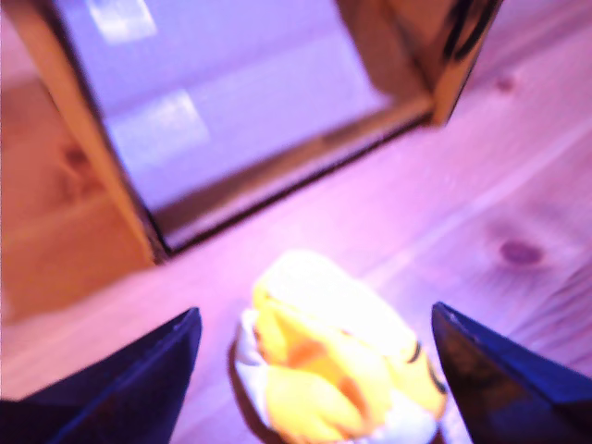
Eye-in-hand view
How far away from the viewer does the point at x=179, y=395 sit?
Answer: 11.2 cm
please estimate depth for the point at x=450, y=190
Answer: 18.6 cm
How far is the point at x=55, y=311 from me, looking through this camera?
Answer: 15.0 cm
